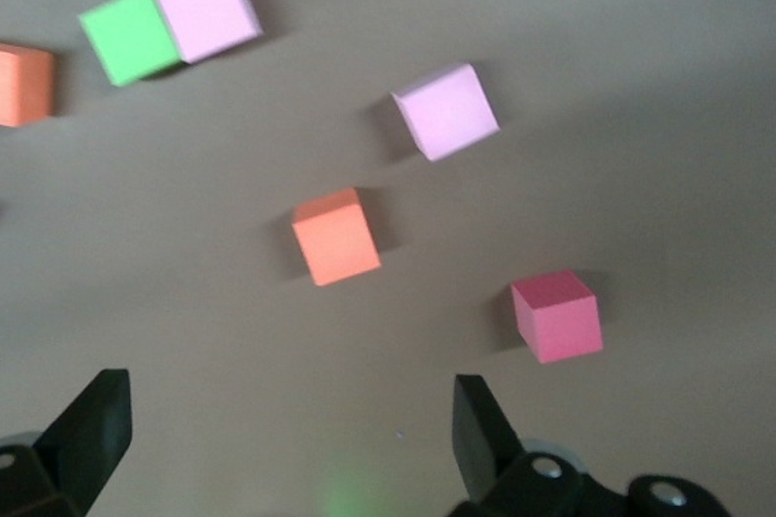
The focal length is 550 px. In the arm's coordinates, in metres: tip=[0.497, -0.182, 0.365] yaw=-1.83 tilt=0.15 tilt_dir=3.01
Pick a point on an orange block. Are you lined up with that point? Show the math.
Orange block: pixel (337, 237)
Spot straight below the gripper: (308, 168)
Error right in the image ≈ 0.025 m
Error up in the image ≈ -0.051 m
Image right, in the arm's axes = (cos(yaw), sin(yaw)) = (cos(-1.83), sin(-1.83)) = (-0.256, -0.967)
Image up, in the arm's axes = (-sin(yaw), cos(yaw)) = (0.967, -0.256)
Move = error right * image right + error up * image up = 0.025 * (-0.256, -0.967) + (-0.051) * (0.967, -0.256) = (-0.056, -0.011) m
New position = tip + move = (0.497, -0.182) + (-0.056, -0.011) = (0.441, -0.193) m
Length of the move = sqrt((-0.056)^2 + (-0.011)^2) = 0.057 m
Lined up (within 0.02 m)? 0.057 >= 0.02, so no
